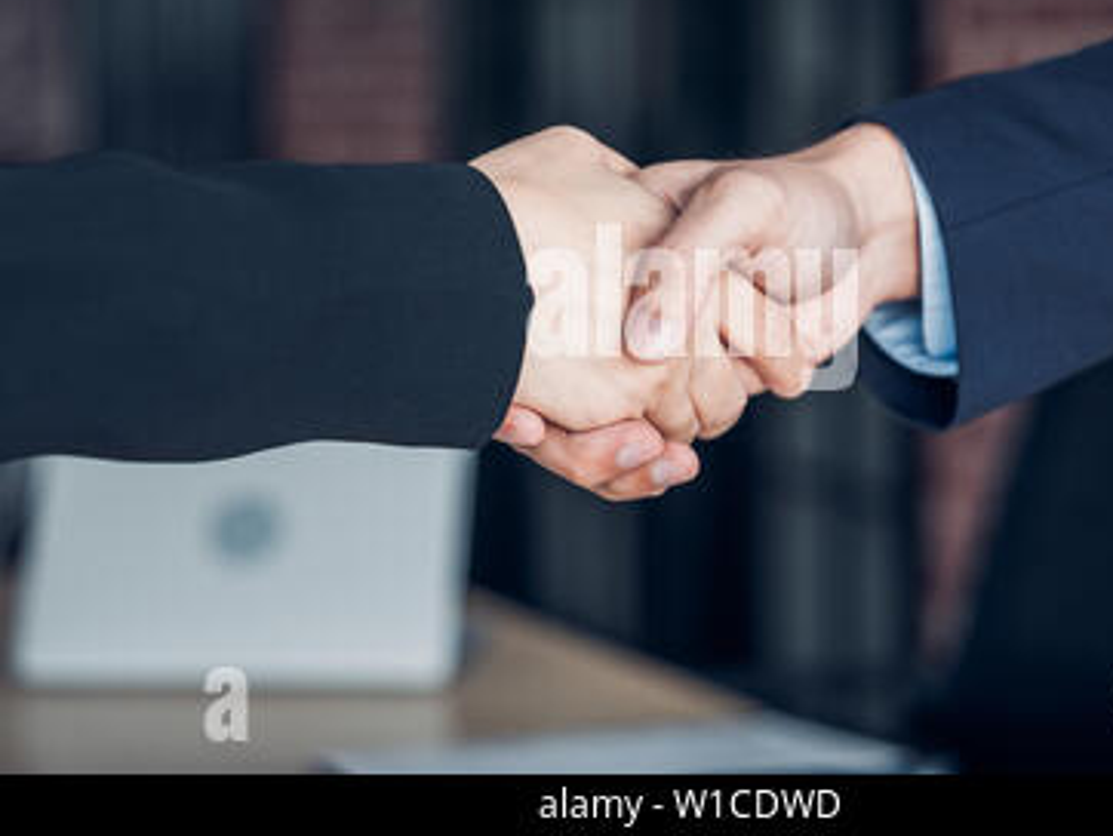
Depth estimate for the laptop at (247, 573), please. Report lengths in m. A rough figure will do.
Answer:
2.03 meters.
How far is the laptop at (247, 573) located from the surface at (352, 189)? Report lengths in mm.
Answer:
637 millimeters.
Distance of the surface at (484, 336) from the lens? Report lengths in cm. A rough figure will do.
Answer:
147 centimeters.
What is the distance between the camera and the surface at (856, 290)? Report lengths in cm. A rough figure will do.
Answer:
166 centimeters.
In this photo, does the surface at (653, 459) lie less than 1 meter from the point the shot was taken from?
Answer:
Nope.
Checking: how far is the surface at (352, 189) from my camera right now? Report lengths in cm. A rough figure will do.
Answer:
146 centimeters.
